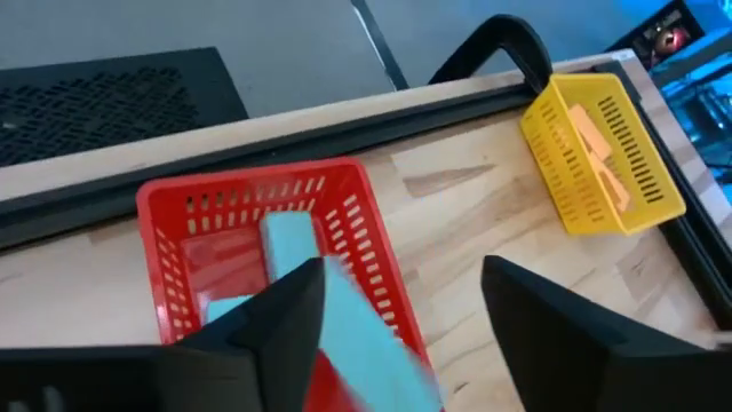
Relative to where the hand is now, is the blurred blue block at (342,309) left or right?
Left
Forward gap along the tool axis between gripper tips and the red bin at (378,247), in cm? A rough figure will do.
Roughly 9 cm
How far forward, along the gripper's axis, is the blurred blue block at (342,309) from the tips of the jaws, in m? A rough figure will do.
Roughly 0.07 m
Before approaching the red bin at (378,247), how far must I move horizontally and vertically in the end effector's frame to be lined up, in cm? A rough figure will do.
Left by 1 cm, down by 4 cm
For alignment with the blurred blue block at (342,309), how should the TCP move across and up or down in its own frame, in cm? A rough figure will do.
Left by 2 cm, down by 6 cm
